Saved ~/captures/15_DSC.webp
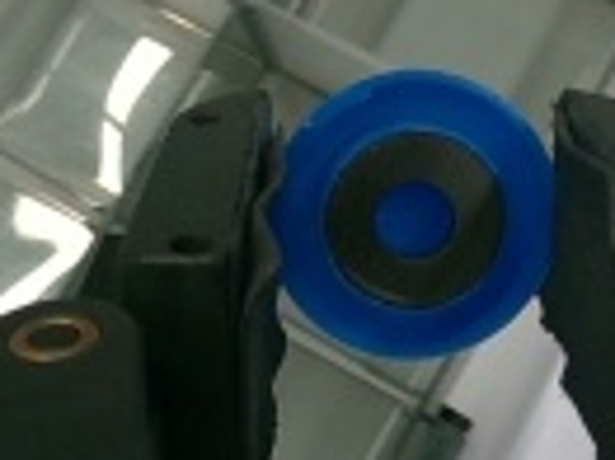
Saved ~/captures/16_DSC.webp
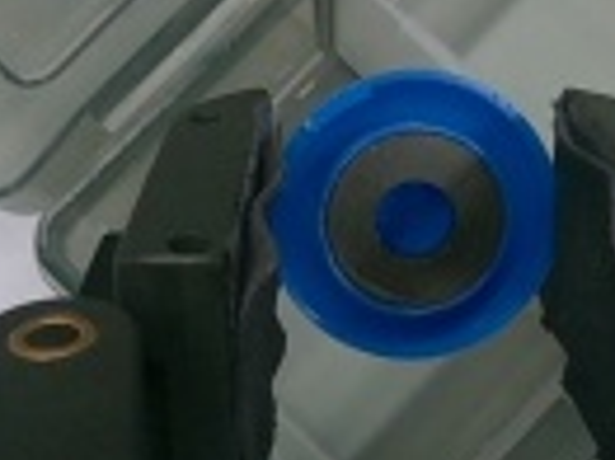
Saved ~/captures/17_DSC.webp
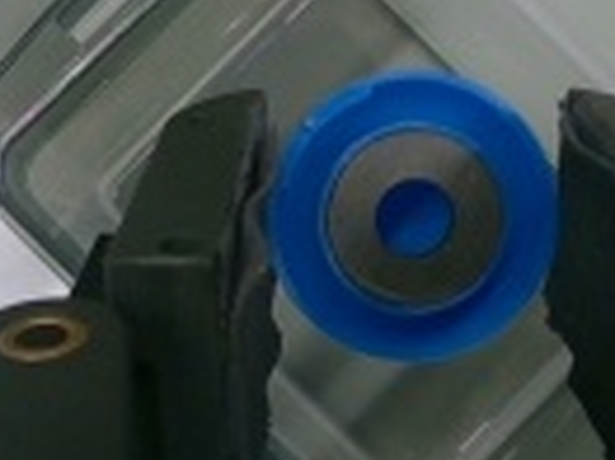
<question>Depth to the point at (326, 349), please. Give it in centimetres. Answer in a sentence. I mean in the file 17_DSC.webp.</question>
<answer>The point at (326, 349) sits about 14 cm away.</answer>
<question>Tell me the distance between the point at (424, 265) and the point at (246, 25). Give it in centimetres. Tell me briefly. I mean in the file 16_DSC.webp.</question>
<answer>4 cm</answer>
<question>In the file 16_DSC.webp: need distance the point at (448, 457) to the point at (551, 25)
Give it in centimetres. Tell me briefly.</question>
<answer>Roughly 7 cm in a straight line.</answer>
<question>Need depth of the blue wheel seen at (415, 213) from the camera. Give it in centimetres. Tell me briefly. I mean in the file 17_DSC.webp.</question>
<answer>Around 10 cm.</answer>
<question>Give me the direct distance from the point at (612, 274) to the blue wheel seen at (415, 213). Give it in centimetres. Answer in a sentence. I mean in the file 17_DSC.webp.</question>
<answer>I get 2 cm.</answer>
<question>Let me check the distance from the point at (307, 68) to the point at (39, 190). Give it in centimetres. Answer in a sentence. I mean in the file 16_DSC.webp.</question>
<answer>It's about 5 cm.</answer>
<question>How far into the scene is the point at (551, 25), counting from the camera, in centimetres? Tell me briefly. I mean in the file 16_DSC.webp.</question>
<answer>Close to 16 cm.</answer>
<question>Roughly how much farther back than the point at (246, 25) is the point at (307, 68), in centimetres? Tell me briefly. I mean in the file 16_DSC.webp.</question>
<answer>About 4 cm.</answer>
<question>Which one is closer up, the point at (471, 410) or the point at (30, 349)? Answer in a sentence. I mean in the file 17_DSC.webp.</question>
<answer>The point at (30, 349) is nearer.</answer>
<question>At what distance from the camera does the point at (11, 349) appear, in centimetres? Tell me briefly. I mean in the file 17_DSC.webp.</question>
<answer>Somewhere near 7 cm.</answer>
